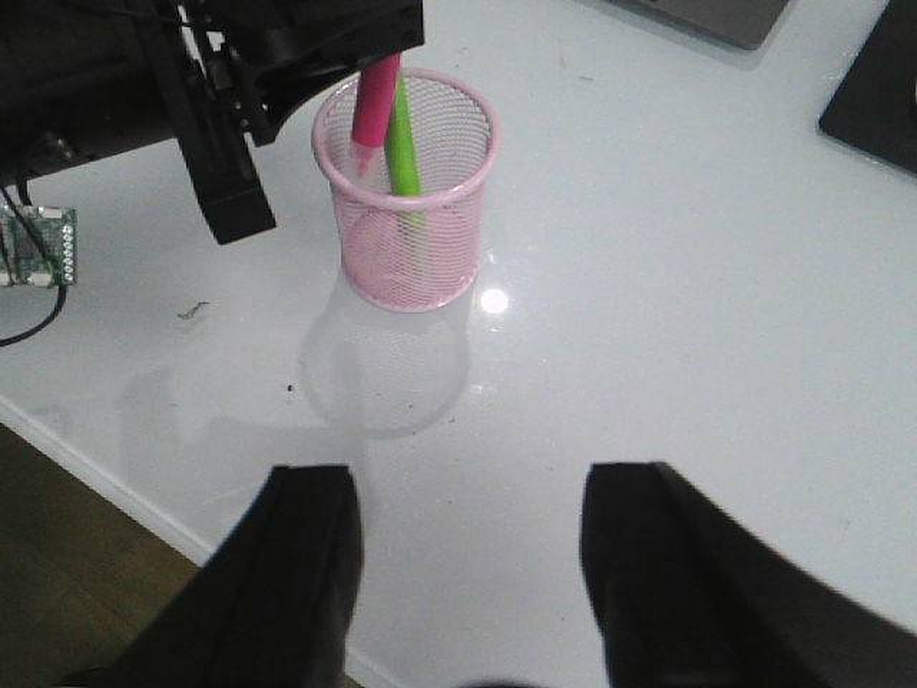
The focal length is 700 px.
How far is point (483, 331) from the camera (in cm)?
39.5
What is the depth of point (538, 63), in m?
0.509
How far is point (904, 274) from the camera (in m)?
0.424
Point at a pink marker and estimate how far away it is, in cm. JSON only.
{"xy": [377, 78], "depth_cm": 28.3}
